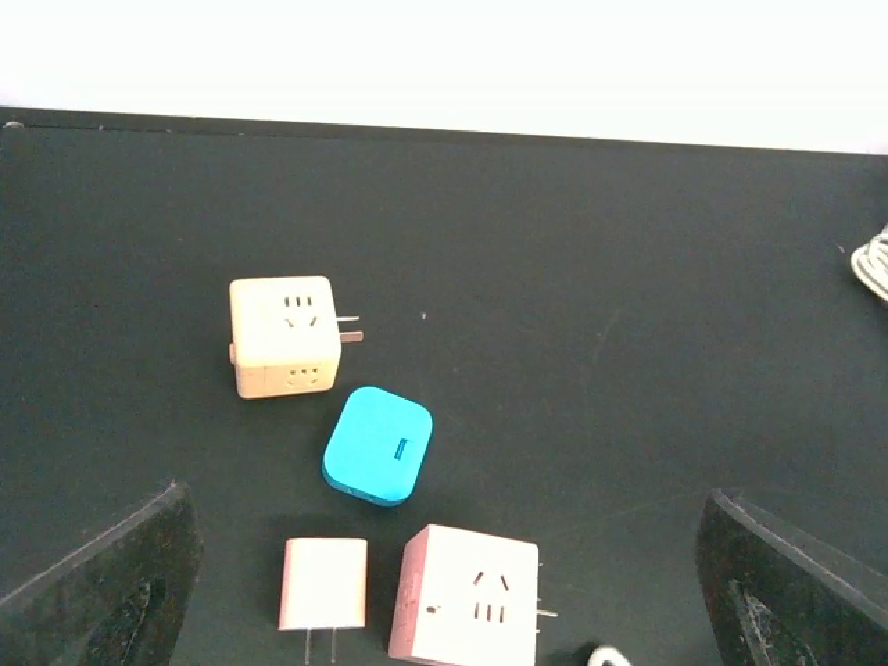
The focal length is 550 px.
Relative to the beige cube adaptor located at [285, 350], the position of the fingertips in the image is lower.
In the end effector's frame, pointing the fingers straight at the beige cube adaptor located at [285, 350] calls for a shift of 3.6 inches to the left and 2.6 inches down.
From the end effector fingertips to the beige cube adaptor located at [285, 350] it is 8.8 inches.
